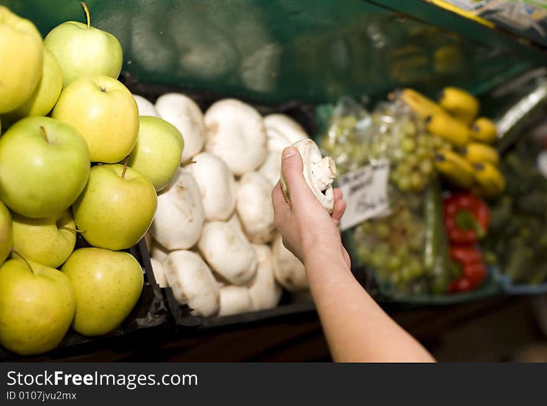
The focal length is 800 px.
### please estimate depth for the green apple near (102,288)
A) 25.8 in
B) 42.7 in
A

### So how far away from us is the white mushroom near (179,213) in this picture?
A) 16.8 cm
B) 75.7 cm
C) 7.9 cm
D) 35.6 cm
B

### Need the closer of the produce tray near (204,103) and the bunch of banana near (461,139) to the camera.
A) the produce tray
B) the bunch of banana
A

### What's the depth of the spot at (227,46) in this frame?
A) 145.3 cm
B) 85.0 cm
B

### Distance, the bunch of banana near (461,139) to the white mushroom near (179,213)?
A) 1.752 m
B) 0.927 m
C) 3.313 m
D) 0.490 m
D

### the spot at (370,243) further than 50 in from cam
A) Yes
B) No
B

